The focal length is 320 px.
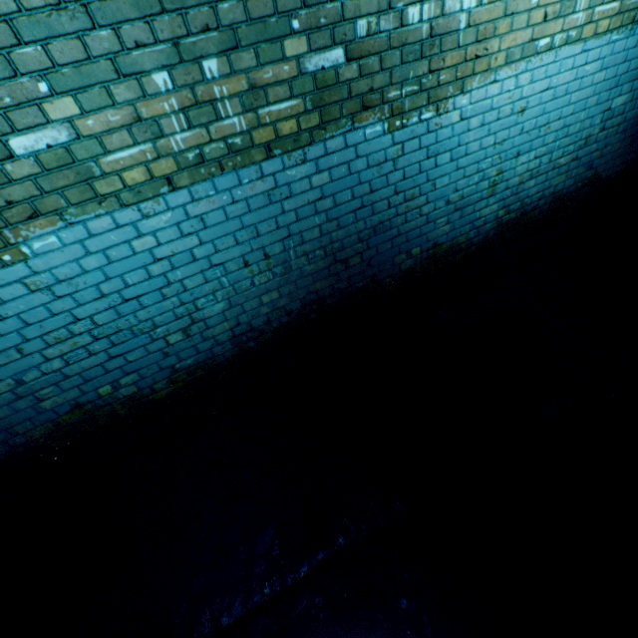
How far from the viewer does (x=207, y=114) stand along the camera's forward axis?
5.93 feet

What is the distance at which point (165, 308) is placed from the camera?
231cm

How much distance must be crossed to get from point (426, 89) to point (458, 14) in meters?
0.42

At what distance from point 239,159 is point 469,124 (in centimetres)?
187

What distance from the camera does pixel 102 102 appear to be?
1597mm

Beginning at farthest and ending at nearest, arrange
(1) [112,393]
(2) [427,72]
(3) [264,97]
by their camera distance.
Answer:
1. (1) [112,393]
2. (2) [427,72]
3. (3) [264,97]

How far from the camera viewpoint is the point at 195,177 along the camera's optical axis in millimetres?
1958

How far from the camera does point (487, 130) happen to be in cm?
266

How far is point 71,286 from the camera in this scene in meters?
1.99

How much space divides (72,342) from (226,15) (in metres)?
2.15

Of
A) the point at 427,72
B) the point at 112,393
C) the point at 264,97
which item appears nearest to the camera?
the point at 264,97

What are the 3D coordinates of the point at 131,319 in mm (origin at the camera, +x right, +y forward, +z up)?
(-1324, 2248, -4)

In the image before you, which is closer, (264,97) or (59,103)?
(59,103)

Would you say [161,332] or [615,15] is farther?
[615,15]

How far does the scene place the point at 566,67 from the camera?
2.66 metres

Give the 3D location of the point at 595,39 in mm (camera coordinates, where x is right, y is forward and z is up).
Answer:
(2280, 2629, 2304)

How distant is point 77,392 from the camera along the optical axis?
92.9 inches

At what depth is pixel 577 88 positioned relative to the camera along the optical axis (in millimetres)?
2820

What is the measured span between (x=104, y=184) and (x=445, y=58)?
2354 millimetres

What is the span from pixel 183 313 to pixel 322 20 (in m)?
2.02

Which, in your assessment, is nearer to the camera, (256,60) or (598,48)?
(256,60)

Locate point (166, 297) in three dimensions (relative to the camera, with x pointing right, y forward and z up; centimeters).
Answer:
(-108, 227, 15)

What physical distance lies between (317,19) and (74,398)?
2956 millimetres
